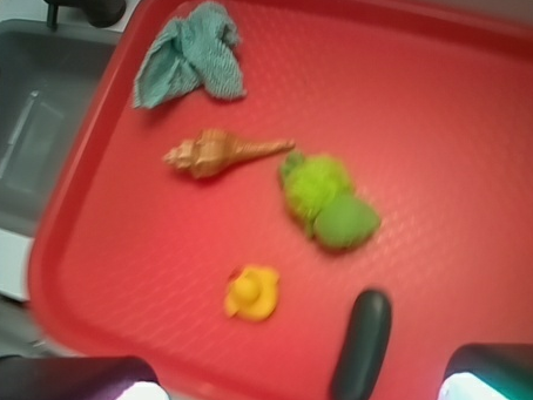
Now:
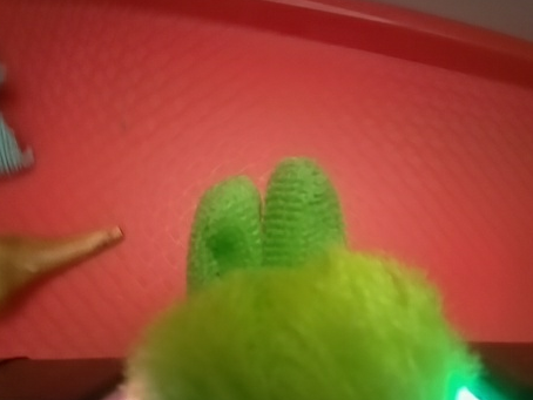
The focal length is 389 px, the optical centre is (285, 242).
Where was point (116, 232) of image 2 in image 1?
[292, 142]
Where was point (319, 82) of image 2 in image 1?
[438, 67]
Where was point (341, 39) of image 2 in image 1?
[456, 41]
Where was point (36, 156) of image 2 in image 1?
[249, 92]
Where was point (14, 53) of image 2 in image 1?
[242, 33]
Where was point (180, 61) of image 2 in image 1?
[346, 47]
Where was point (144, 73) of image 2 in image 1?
[322, 52]
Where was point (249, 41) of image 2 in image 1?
[393, 38]
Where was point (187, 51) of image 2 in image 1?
[351, 41]
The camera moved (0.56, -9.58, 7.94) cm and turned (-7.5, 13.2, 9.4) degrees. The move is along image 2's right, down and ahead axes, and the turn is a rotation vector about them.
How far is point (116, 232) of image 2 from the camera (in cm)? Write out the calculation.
Match in image 1: (292, 142)
Lens distortion: small
Corrected for the turn = (292, 142) rotated by (7.5, -13.2, -9.4) degrees = (177, 90)
Parallax in y = 90 − 232 = -142 px
Pixels from centre = 90 − 242 = -152 px
Depth = (focal length × move down − pixels from centre × move ahead) ÷ parallax = (389 × (-9.58) − (-152) × 7.94) ÷ (-142) = (-3726.62 − (-1206.88)) ÷ (-142) = -2519.74 ÷ (-142) = 17.7 cm
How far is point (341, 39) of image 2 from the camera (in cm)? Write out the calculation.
Match in image 1: (456, 41)
Lens distortion: too large to triangulate
Depth by eye ≈ 19.7 cm
